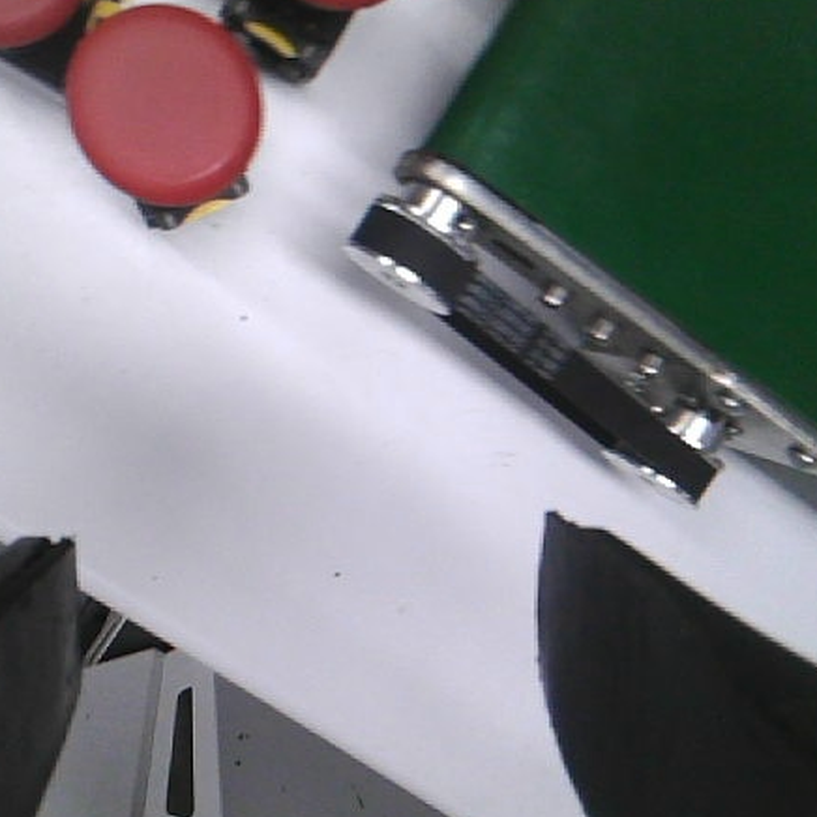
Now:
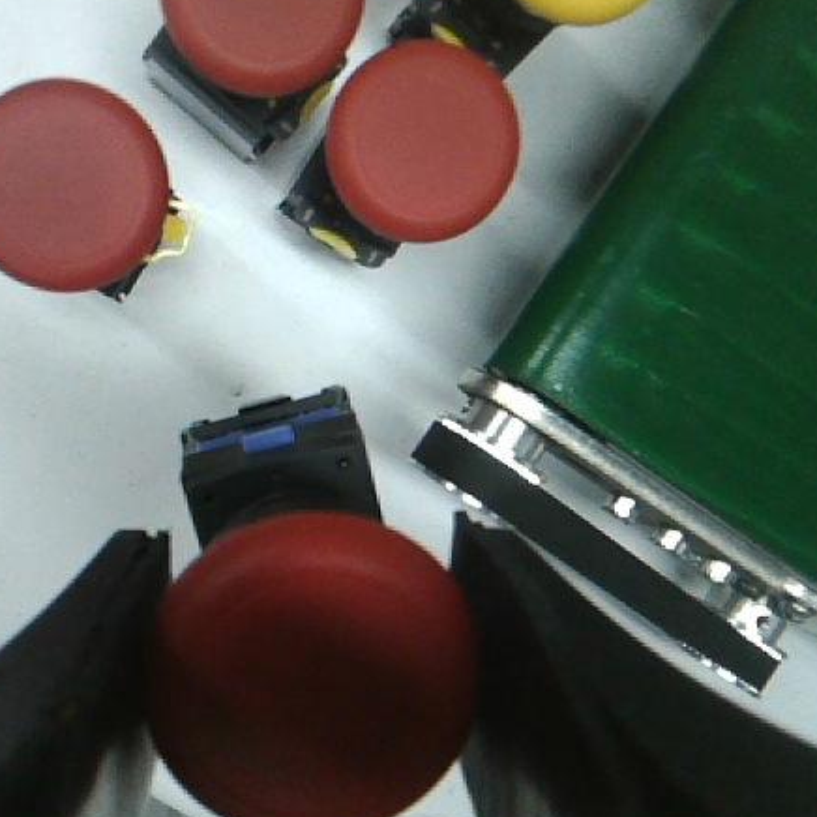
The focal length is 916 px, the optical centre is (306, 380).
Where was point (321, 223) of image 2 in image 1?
[257, 16]
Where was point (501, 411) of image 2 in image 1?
[435, 189]
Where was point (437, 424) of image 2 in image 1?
[374, 207]
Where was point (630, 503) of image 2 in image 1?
[561, 293]
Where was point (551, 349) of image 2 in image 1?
[485, 128]
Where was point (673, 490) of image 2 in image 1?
[601, 272]
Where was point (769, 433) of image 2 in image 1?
[695, 220]
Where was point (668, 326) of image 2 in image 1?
[599, 109]
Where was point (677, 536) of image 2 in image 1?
[608, 328]
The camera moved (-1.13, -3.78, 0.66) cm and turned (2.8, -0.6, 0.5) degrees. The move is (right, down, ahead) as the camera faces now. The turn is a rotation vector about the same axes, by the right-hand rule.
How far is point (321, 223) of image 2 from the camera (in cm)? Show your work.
Same point in image 1: (257, 16)
Lens distortion: small
Corrected for the turn = (257, 16) rotated by (-2.8, 0.6, -0.5) degrees = (264, 67)
Parallax in y = 67 − 223 = -156 px
Pixels from centre = 67 − 380 = -313 px
Depth = (focal length × move down − pixels from centre × move ahead) / parallax = (916 × (-3.78) − (-313) × 0.66) / (-156) = (-3462.48 − (-206.58)) / (-156) = -3255.9 / (-156) = 20.9 cm
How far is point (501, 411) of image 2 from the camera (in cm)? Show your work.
Same point in image 1: (435, 189)
Lens distortion: small
Corrected for the turn = (435, 189) rotated by (-2.8, 0.6, -0.5) degrees = (442, 234)
Parallax in y = 234 − 411 = -177 px
Pixels from centre = 234 − 380 = -146 px
Depth = (focal length × move down − pixels from centre × move ahead) / parallax = (916 × (-3.78) − (-146) × 0.66) / (-177) = (-3462.48 − (-96.36)) / (-177) = -3366.12 / (-177) = 19.0 cm
